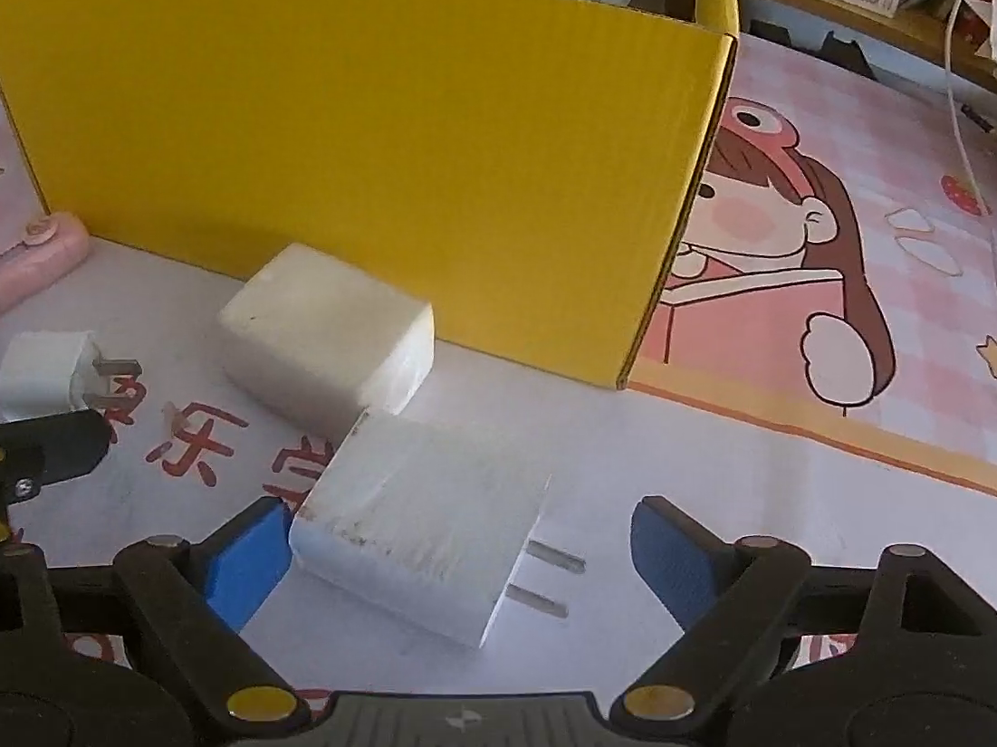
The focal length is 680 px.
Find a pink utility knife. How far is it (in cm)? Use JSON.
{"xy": [16, 278], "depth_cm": 21.0}
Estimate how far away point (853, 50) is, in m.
0.412
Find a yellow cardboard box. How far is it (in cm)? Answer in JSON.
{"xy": [337, 106], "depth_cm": 15.6}
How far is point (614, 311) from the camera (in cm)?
17.9
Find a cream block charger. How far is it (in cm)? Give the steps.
Location: (328, 337)
Edge pixels: (230, 300), (416, 391)
Size in the image = √((416 - 230)² + (391 - 300)²) = 207 px
Real size ≈ 5.8 cm
Distance = focal length × real size / size in the image = 680 × 5.8 / 207 = 19.1 cm
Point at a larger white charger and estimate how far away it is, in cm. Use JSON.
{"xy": [423, 536], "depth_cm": 14.4}
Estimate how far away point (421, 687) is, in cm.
14.6
